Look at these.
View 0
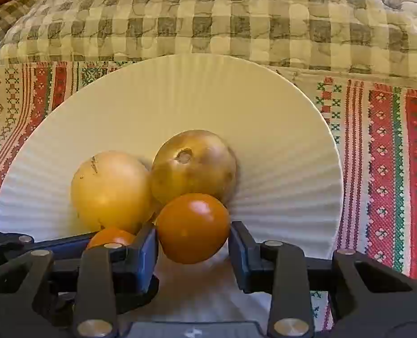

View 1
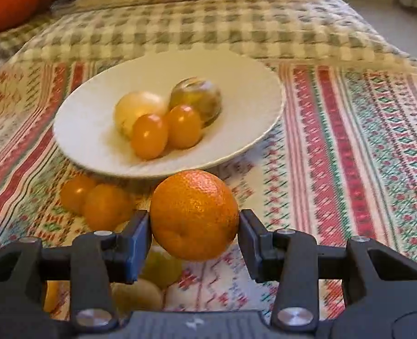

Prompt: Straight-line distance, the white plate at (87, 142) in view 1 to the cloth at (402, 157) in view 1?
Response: Going straight from the white plate at (87, 142) in view 1 to the cloth at (402, 157) in view 1 covers 28.6 cm.

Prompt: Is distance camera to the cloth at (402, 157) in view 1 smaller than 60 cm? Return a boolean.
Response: true

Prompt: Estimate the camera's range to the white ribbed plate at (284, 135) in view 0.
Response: Seen from the camera, the white ribbed plate at (284, 135) in view 0 lies at a depth of 18.8 cm.

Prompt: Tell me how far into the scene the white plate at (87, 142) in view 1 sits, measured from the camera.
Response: The scene depth at the white plate at (87, 142) in view 1 is 28.0 cm.

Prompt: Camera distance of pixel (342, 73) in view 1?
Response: The distance between the lens and pixel (342, 73) in view 1 is 38.0 cm.

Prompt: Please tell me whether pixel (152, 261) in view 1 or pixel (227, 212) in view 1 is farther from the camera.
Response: Of the two, pixel (152, 261) in view 1 and pixel (227, 212) in view 1, the farther is pixel (152, 261) in view 1.

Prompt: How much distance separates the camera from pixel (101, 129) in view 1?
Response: The distance between the lens and pixel (101, 129) in view 1 is 30.9 cm.

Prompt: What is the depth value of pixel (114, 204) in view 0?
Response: Judging by eye, pixel (114, 204) in view 0 is 17.6 cm from the camera.

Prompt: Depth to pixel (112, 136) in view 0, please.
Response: Pixel (112, 136) in view 0 lies at roughly 23.1 cm from the camera.

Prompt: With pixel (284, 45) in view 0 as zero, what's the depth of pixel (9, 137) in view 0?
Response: Pixel (9, 137) in view 0 sits deeper in the scene than pixel (284, 45) in view 0, by 6.8 cm.

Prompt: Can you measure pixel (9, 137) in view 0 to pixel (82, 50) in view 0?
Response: Measured in 3D, the distance from pixel (9, 137) in view 0 to pixel (82, 50) in view 0 is 12.0 cm.

